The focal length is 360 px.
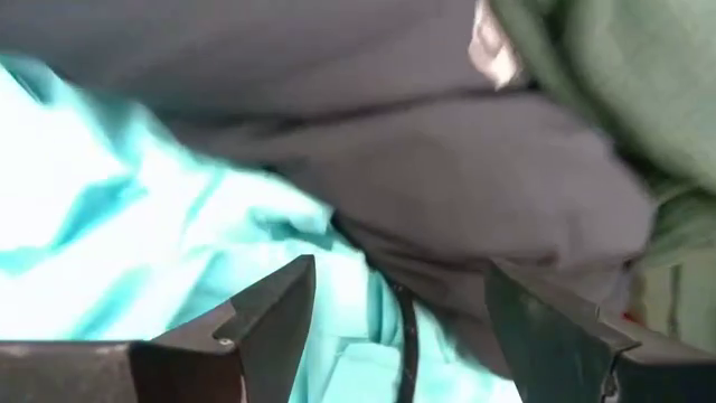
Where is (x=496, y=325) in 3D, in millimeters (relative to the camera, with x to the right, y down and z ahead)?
(36, 32, 97)

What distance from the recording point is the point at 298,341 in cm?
8.5

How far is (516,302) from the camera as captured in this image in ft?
0.283

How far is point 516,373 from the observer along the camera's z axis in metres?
0.087

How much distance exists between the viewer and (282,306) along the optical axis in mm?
74

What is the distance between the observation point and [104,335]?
11.5 centimetres

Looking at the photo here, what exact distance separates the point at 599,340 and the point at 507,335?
0.032 metres

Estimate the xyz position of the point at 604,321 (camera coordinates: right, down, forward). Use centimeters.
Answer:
(4.4, 2.1, 6.5)

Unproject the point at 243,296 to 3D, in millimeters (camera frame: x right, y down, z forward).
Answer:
(-24, 19, 74)

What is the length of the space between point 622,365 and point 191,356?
6.2 cm

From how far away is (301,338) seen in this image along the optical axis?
88mm

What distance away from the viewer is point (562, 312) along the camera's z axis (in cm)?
7.0

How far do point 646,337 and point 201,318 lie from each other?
77mm

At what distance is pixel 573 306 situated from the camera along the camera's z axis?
0.233ft

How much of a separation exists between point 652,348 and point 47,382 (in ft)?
0.262

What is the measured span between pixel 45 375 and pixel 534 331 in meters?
0.082

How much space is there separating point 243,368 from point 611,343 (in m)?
0.059

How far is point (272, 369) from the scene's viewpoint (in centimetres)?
6.9
